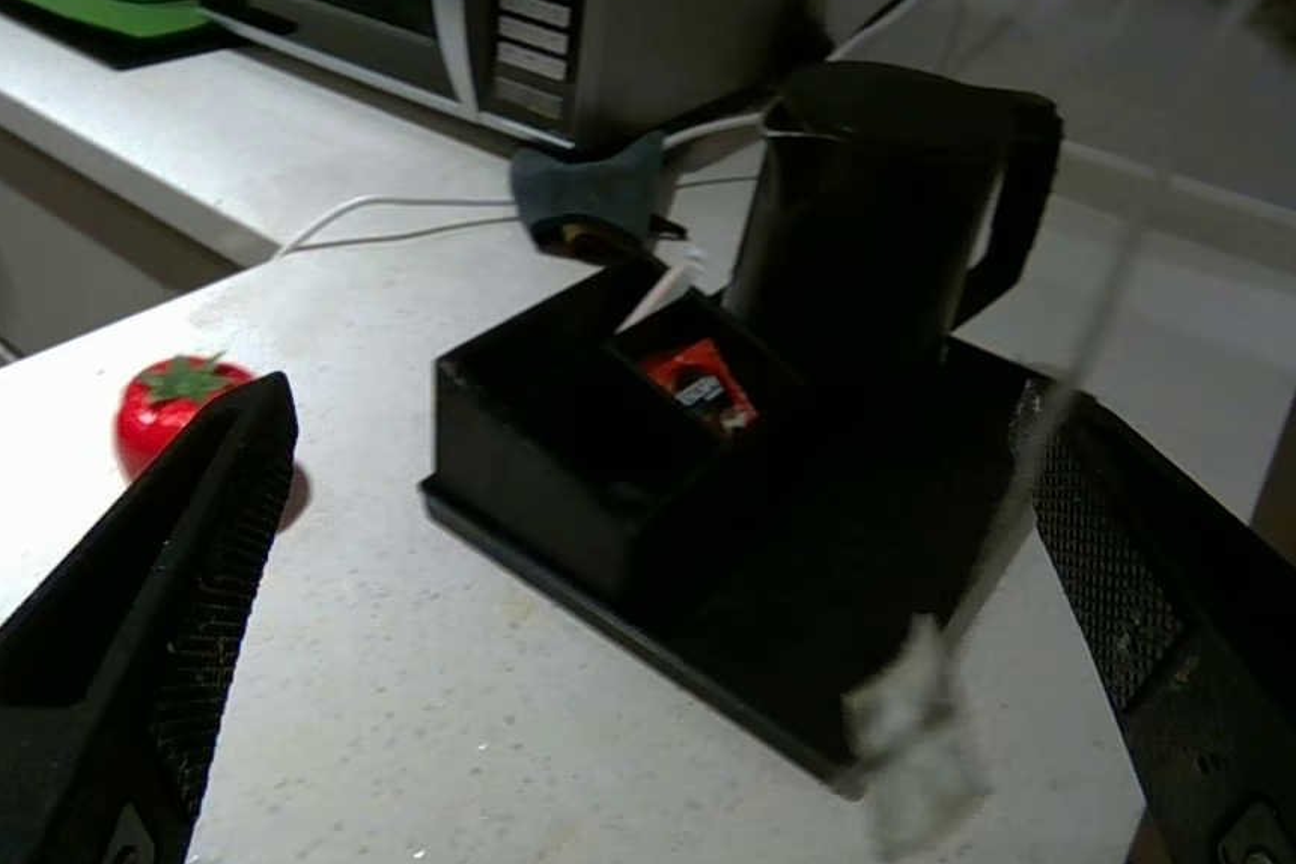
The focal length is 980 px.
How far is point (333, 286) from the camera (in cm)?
64.2
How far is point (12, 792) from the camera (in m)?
0.063
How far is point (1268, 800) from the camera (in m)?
0.072
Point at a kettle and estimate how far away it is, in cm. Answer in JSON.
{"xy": [899, 142], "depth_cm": 44.0}
